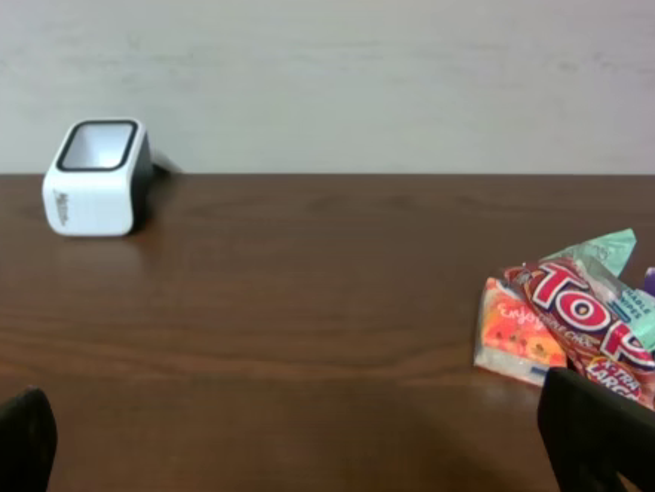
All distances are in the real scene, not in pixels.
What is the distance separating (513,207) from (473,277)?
15.6 cm

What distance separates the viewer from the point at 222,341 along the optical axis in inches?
13.87

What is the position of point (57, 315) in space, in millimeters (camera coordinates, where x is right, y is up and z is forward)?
(-216, -56, 366)

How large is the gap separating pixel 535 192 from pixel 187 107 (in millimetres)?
420

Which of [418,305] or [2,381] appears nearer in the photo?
[2,381]

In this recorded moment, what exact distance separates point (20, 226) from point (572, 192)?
622mm

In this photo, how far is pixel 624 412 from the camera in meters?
0.077

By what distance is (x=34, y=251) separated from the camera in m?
0.442

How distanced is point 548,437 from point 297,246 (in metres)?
0.383

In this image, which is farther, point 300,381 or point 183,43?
point 183,43

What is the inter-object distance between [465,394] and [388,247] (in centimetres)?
18.2

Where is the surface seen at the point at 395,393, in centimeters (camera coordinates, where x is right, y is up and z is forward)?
(4.4, -9.5, 31.8)

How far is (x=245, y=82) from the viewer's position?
1.777 ft

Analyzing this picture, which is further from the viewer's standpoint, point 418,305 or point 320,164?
point 320,164

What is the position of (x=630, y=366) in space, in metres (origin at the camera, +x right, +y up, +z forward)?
(0.180, -0.072, 0.302)

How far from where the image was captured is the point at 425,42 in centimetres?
53.1

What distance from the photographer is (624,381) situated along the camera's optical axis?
1.006 ft

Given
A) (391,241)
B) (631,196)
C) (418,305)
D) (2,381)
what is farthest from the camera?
(631,196)

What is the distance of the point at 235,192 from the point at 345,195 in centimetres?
13.0

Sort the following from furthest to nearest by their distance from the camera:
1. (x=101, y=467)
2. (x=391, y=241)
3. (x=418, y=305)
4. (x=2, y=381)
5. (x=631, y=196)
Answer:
(x=631, y=196)
(x=391, y=241)
(x=418, y=305)
(x=2, y=381)
(x=101, y=467)

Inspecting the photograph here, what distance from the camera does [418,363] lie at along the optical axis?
0.341 m

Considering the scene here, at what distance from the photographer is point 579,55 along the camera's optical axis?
21.58 inches

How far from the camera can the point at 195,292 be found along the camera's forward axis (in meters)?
0.400
